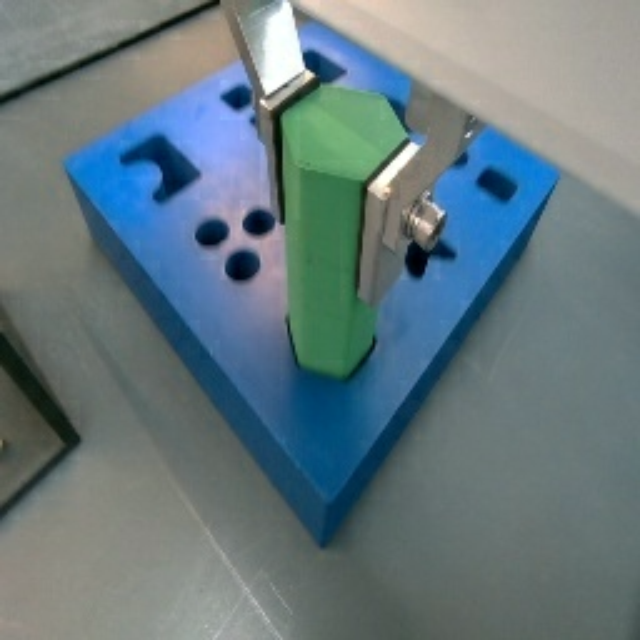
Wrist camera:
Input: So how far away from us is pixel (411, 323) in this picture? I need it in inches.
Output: 7.5 inches
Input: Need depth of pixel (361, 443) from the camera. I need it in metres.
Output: 0.159 metres
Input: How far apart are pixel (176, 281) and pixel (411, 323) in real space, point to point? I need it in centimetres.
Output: 11.8 centimetres
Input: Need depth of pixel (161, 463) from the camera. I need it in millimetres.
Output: 204 millimetres
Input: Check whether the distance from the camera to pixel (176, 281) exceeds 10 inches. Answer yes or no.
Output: no
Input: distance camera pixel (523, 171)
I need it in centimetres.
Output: 25.1 centimetres
